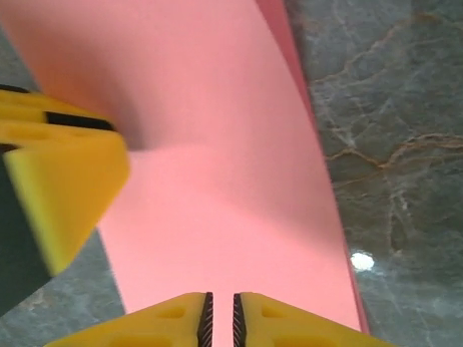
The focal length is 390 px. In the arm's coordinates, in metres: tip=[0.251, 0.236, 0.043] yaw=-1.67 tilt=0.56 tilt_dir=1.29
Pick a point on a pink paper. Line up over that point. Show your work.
Pink paper: pixel (136, 23)
Spot straight below the gripper: (275, 250)
Gap right in the picture ≈ -0.047 m
Gap up in the picture ≈ 0.063 m
Picture right, in the arm's axes = (cos(yaw), sin(yaw)) = (cos(-1.67), sin(-1.67)) = (-0.099, -0.995)
Picture up, in the arm's axes = (-sin(yaw), cos(yaw)) = (0.995, -0.099)
Move = gap right · picture right + gap up · picture up = -0.047 · (-0.099, -0.995) + 0.063 · (0.995, -0.099) = (0.067, 0.041) m
New position = tip + move = (0.251, 0.236) + (0.067, 0.041) = (0.318, 0.277) m
Distance to move = √(0.067² + 0.041²) = 0.079 m
Lined up already (within 0.02 m)? 0.079 ≥ 0.02, so no
